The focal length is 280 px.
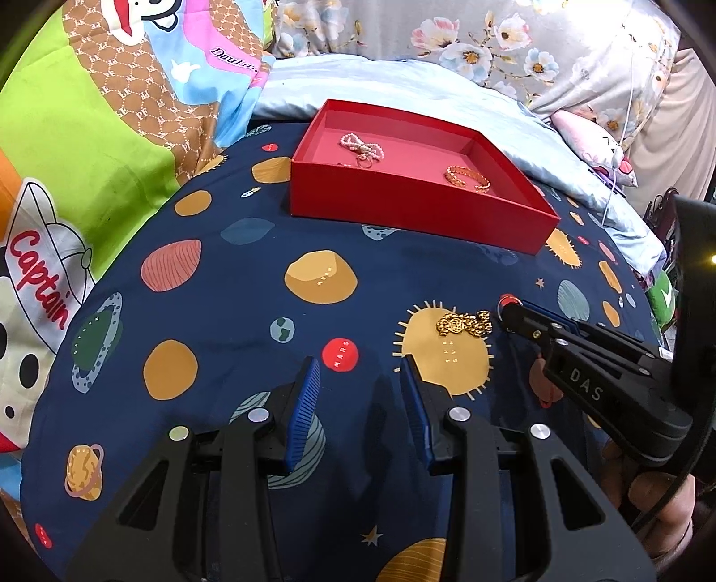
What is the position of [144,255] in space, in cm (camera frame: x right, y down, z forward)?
(-16.2, -2.7, 16.1)

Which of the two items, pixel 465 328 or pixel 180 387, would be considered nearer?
pixel 180 387

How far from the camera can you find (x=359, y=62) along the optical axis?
748 millimetres

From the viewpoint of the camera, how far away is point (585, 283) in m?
0.231

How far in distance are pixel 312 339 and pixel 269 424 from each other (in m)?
0.076

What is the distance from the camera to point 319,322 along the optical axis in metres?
0.155

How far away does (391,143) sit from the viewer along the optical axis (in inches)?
13.59

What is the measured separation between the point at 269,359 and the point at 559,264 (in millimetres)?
292

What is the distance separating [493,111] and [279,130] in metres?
0.761

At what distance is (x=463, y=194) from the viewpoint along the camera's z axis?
188 mm

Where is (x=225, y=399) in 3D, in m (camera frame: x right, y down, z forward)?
(-0.066, 0.053, 0.117)

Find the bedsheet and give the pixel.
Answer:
(214, 314)

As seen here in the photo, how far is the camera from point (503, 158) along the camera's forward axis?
0.289 metres

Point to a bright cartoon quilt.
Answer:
[89,134]

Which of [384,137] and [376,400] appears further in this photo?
[384,137]

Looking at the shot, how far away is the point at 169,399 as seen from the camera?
10.9 centimetres

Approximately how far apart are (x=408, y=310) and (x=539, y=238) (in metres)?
0.159

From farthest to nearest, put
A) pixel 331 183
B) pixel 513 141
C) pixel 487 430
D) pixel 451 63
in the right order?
pixel 451 63 → pixel 513 141 → pixel 331 183 → pixel 487 430

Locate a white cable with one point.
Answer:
(623, 134)

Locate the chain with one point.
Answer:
[466,323]

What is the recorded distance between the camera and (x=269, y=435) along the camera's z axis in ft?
0.234

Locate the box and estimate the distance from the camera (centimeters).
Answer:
[402,210], 20.4 centimeters
